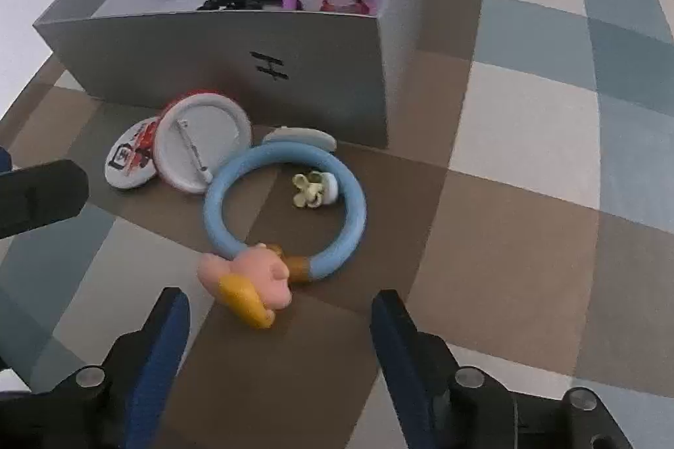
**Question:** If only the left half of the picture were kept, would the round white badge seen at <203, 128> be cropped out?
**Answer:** No.

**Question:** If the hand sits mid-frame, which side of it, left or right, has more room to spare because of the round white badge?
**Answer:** Right.

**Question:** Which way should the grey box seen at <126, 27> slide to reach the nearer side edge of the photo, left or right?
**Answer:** Left.

